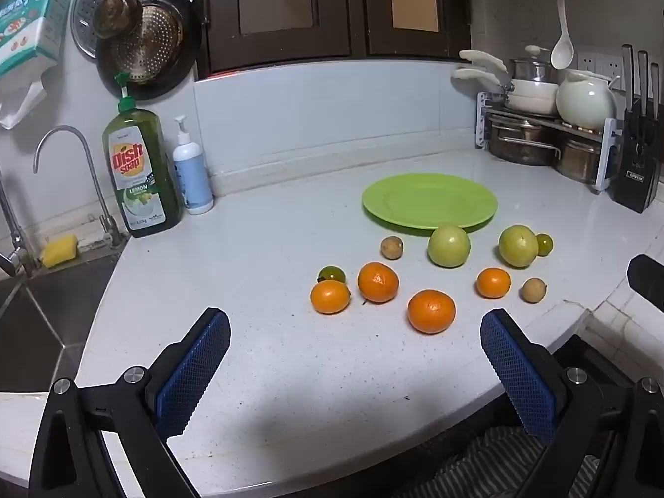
The width across the large bumpy orange seen at 379,282 works out to 4.1 centimetres.
The round lime-green plate lies at roughly 49.7 centimetres from the camera.
The straight-line distance between the round lime-green plate seen at 423,202 and the large bumpy orange seen at 379,282 is 24.9 centimetres.
